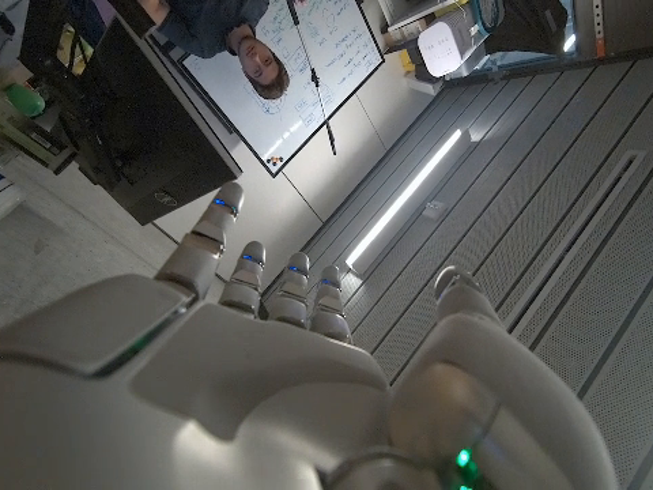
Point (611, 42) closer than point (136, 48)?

No.

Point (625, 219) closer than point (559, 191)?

Yes.

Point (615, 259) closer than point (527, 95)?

Yes.

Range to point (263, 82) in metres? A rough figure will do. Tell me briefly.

Looks like 1.5 metres.

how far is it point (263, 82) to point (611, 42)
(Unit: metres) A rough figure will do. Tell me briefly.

I'd say 2.1 metres.

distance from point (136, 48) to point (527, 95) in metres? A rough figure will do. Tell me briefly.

I get 2.4 metres.

